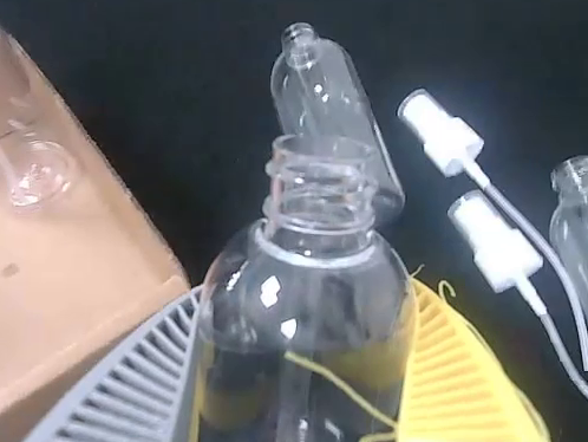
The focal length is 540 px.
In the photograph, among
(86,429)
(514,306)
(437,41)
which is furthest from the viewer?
(437,41)

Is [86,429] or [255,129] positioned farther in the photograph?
[255,129]

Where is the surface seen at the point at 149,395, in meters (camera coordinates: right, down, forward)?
(-0.025, 0.030, 0.094)

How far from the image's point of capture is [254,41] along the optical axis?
1.117 feet

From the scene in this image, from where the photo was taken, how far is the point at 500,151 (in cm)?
29.1

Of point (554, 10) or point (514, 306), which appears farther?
point (554, 10)

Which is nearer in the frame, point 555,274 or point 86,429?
point 86,429

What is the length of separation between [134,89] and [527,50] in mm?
241

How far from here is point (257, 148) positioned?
29.4 centimetres

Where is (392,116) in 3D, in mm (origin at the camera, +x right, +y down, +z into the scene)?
(56, -60, 306)

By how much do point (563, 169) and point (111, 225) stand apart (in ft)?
0.759

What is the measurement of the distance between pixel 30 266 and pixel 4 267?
0.039 feet

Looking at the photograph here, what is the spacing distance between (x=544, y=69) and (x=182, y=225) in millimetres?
234

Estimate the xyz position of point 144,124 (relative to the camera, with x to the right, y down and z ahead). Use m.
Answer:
(-0.084, -0.054, 0.303)

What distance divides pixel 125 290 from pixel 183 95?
0.415 ft

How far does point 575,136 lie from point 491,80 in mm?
58

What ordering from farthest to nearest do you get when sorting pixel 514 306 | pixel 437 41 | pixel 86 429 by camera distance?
pixel 437 41, pixel 514 306, pixel 86 429

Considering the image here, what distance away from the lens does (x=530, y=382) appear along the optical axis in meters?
0.223

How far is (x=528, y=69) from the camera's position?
32.5cm

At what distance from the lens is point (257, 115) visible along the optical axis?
306mm

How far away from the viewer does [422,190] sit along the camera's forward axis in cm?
27.8

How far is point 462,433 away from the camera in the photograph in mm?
85

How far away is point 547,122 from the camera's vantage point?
0.302m
